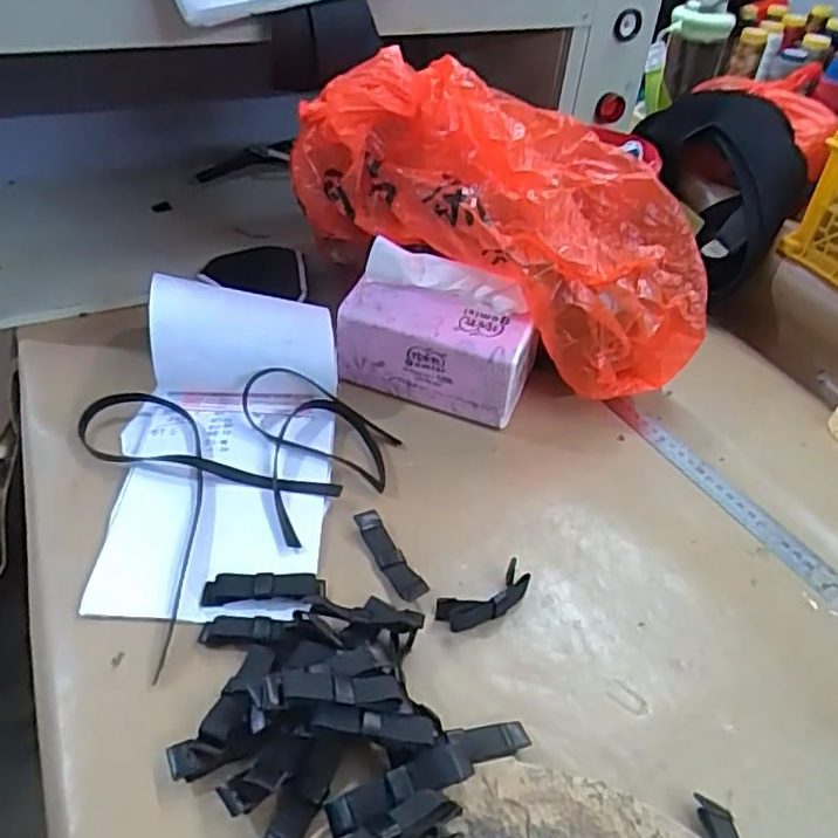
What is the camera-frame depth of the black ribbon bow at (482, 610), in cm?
43.1
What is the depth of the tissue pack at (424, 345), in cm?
55.5
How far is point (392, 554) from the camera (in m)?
0.45
